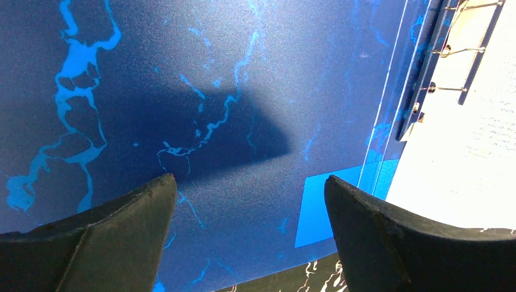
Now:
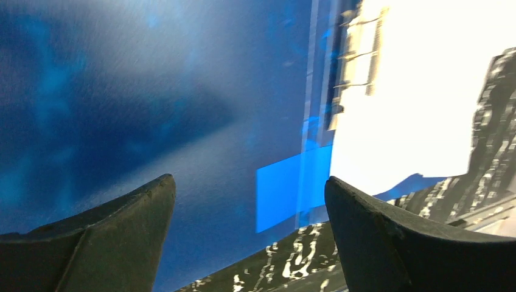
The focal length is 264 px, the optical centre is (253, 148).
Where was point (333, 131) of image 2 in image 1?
[403, 142]
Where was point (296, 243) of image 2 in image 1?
[337, 264]
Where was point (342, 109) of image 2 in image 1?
[420, 117]
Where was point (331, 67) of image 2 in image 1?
[416, 64]
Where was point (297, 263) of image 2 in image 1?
[334, 285]
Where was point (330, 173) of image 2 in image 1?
[389, 191]
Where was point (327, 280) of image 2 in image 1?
out of view
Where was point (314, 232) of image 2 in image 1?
hidden
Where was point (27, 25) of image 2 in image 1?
out of view
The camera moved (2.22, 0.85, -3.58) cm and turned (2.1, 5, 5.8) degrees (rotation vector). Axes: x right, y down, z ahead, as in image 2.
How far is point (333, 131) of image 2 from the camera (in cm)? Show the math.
In image 1: (403, 142)
Lens distortion: small
Corrected for the turn = (403, 142) rotated by (-2.1, -5, -5.8) degrees = (373, 138)
Disparity in x = 373 - 333 = 40 px
Pixels from centre = 373 - 253 = 120 px
Depth = (focal length · move right - pixels from centre · move ahead) / disparity = (264 · 2.22 - 120 · (-3.58)) / 40 = (586.08 - (-429.6)) / 40 = 1015.68 / 40 = 25.4 cm
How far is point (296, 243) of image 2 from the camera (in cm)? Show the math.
In image 1: (337, 264)
Lens distortion: small
Corrected for the turn = (337, 264) rotated by (-2.1, -5, -5.8) degrees = (325, 265)
Disparity in x = 325 - 296 = 29 px
Pixels from centre = 325 - 253 = 72 px
Depth = (focal length · move right - pixels from centre · move ahead) / disparity = (264 · 2.22 - 72 · (-3.58)) / 29 = (586.08 - (-257.76)) / 29 = 843.84 / 29 = 29.1 cm
